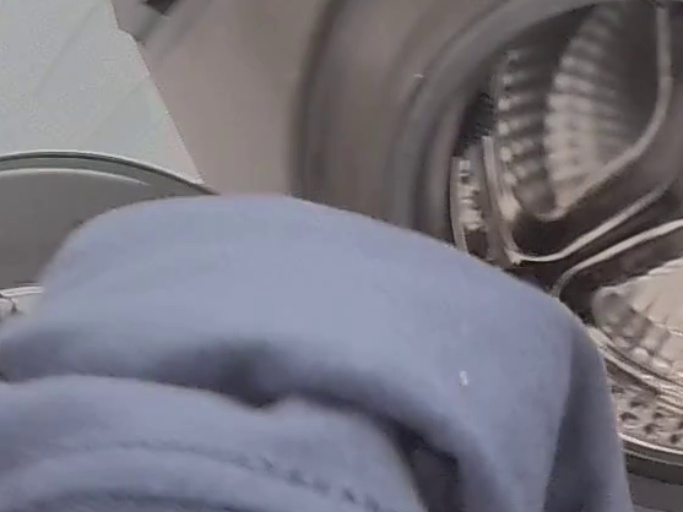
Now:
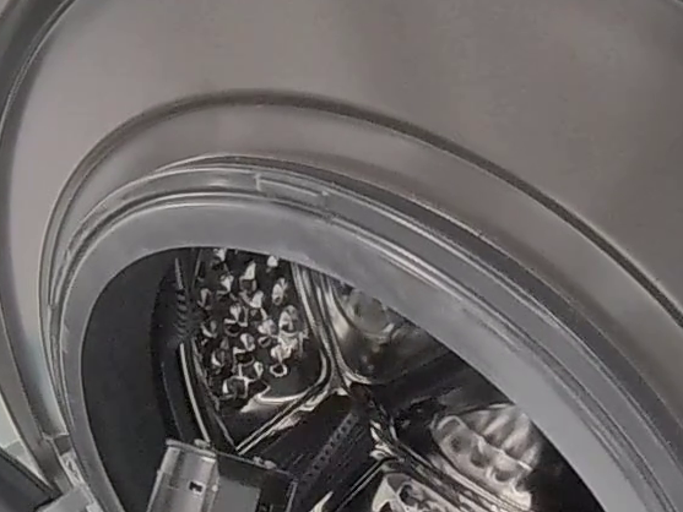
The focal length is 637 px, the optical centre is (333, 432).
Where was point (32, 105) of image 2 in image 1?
out of view
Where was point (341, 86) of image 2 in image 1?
out of view
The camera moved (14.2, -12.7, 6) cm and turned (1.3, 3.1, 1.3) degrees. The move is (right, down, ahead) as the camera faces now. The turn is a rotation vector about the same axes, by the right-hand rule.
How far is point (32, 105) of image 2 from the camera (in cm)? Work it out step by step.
Same point in image 1: out of view, so can't triangulate
Depth ~ 19.3 cm
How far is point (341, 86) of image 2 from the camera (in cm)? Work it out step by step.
Same point in image 1: out of view, so can't triangulate
Depth ~ 12.5 cm
